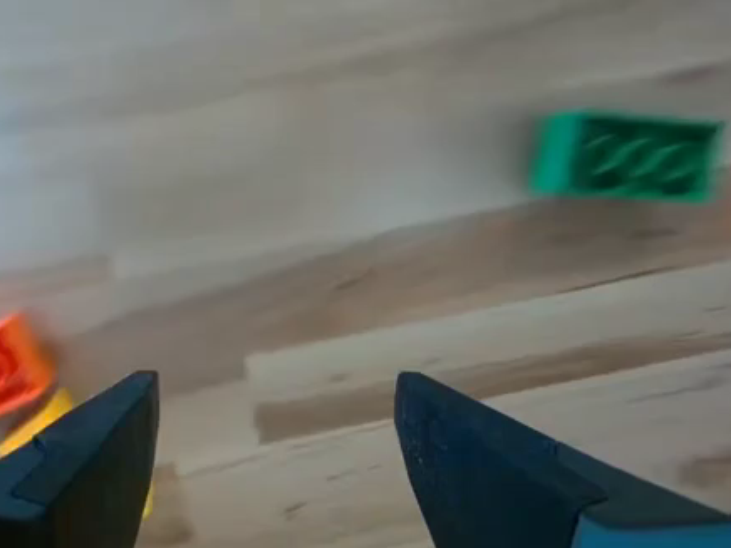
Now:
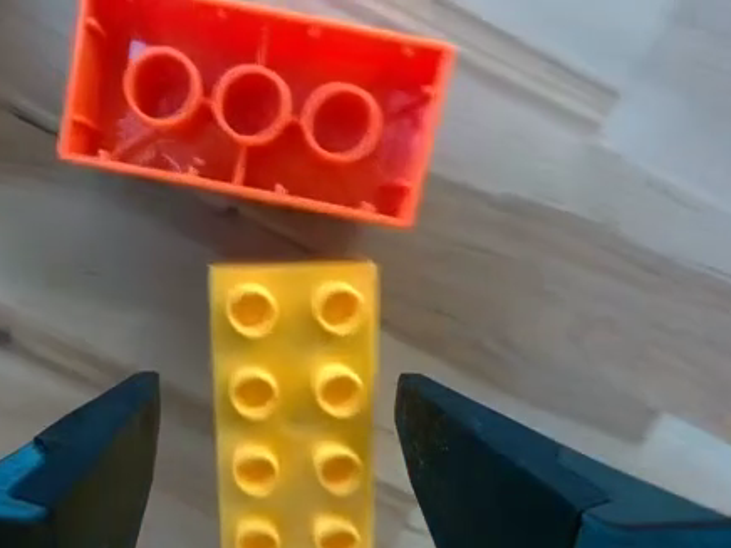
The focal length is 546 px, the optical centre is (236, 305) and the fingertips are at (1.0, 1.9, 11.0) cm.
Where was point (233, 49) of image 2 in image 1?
out of view
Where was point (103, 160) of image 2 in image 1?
out of view
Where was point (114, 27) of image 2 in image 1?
out of view
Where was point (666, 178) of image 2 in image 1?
[166, 268]
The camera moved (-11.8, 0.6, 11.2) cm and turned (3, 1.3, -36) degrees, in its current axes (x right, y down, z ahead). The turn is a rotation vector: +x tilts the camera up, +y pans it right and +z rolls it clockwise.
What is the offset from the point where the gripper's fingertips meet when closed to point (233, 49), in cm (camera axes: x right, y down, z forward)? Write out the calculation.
Match in image 1: out of view, so can't triangulate
Depth by eye: about 9.6 cm
Right of the camera = (x - centre x) * depth / focal length = (233 - 236) * 9.6 / 546 = -0.1 cm
Down from the camera = (y - centre y) * depth / focal length = (49 - 305) * 9.6 / 546 = -4.5 cm
From the fingertips = (right, down, depth) - fingertips = (-0.1, -4.5, 9.6) - (1.0, 1.9, 11.0) = (-1.1, -6.4, -1.4) cm
Between the fingers? no
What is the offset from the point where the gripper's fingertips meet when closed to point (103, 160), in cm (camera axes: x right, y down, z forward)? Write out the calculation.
Match in image 1: out of view, so can't triangulate
Depth by eye: about 9.6 cm
Right of the camera = (x - centre x) * depth / focal length = (103 - 236) * 9.6 / 546 = -2.3 cm
Down from the camera = (y - centre y) * depth / focal length = (160 - 305) * 9.6 / 546 = -2.5 cm
From the fingertips = (right, down, depth) - fingertips = (-2.3, -2.5, 9.6) - (1.0, 1.9, 11.0) = (-3.3, -4.4, -1.4) cm
Between the fingers? no
